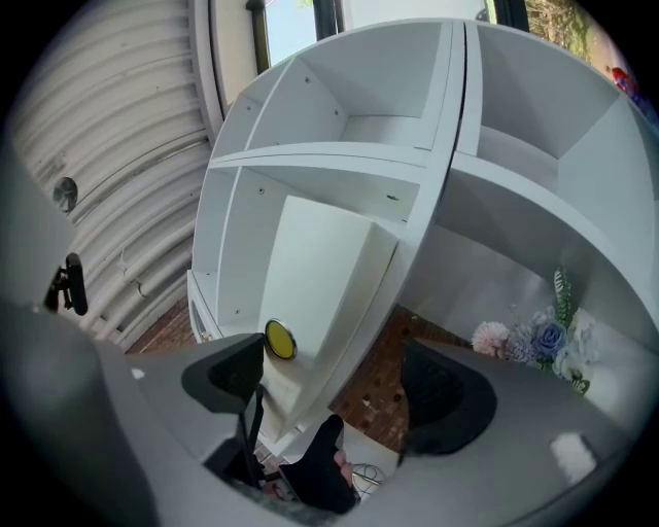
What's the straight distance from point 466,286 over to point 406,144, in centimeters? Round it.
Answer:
About 56 centimetres.
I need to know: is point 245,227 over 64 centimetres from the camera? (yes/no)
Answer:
No.
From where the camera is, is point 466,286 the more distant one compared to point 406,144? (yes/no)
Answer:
Yes.
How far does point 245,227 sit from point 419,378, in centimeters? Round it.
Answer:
About 36 centimetres.
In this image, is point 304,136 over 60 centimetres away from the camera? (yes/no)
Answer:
No.
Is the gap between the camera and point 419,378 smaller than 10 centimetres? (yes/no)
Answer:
Yes.
